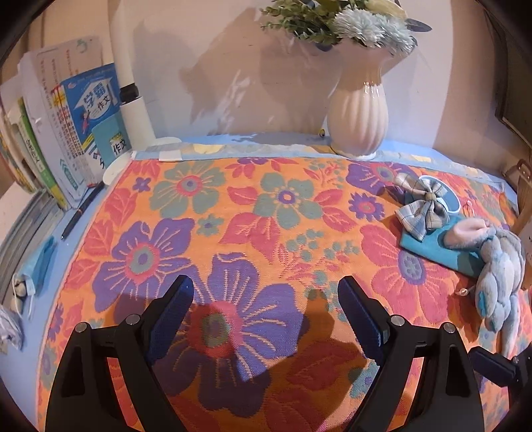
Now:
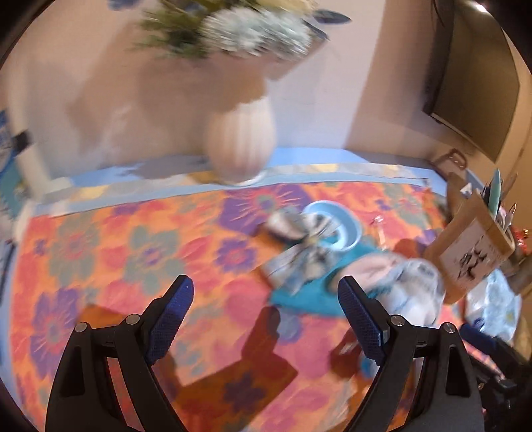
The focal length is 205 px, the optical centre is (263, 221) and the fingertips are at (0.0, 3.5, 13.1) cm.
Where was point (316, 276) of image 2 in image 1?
[436, 227]
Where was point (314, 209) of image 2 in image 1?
[427, 178]
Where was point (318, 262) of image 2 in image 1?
[437, 215]
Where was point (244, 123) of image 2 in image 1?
[368, 102]
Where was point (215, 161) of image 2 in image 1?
[337, 135]
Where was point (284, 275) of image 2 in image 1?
[413, 220]
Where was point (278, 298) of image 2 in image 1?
[406, 243]
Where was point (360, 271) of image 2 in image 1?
[467, 228]
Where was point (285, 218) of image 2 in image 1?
[407, 181]
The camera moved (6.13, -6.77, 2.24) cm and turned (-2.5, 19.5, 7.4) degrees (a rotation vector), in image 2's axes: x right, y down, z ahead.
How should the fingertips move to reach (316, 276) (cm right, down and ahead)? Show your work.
Match in image 1: (436, 227)
Lens distortion: too large to triangulate
Estimated depth ≈ 17.2 cm
Right of the camera ≈ 4.6 cm
Down from the camera ≈ 4.8 cm
From the fingertips = (right, down, depth) - fingertips = (4.6, 4.8, 17.2) - (0.0, 3.5, 13.1) = (4.6, 1.3, 4.1) cm
Is that point where the fingertips would close? no
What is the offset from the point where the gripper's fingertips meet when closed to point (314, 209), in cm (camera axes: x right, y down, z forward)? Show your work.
Match in image 1: (427, 178)
Lens distortion: too large to triangulate
Estimated depth ≈ 23.6 cm
Right of the camera ≈ 6.0 cm
Down from the camera ≈ -1.5 cm
From the fingertips = (right, down, depth) - fingertips = (6.0, -1.5, 23.6) - (0.0, 3.5, 13.1) = (6.0, -5.0, 10.5) cm
Is that point where the fingertips would close? no
